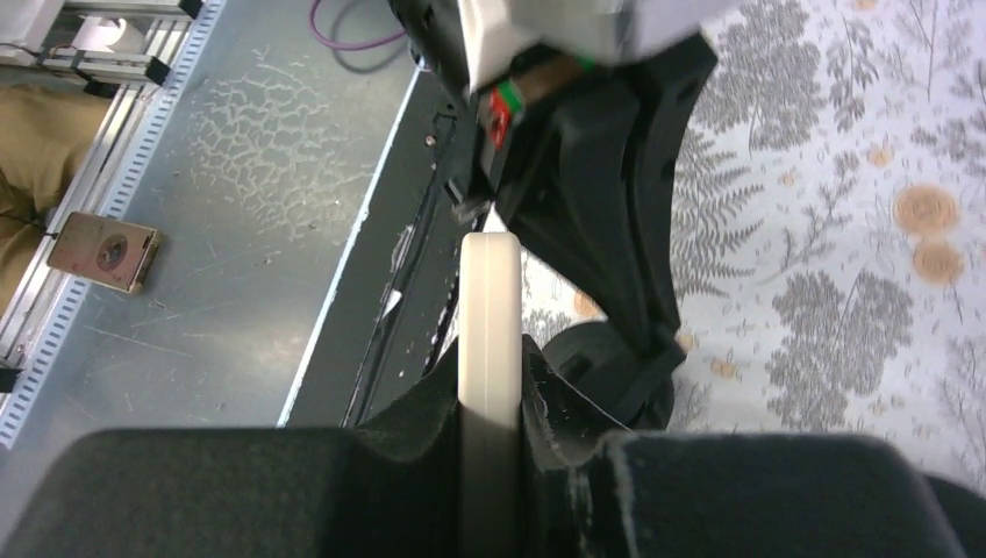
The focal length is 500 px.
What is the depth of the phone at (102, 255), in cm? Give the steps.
Actual size ≈ 7.6 cm
Endpoints: (94, 281), (114, 220)
Apparent size = √((114 − 94)² + (281 − 220)²) = 64 px
Distance from the camera = focal length × actual size / apparent size = 500 × 7.6 / 64 = 59.4 cm
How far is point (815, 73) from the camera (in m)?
0.420
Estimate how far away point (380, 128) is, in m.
0.537
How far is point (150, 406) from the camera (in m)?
0.529
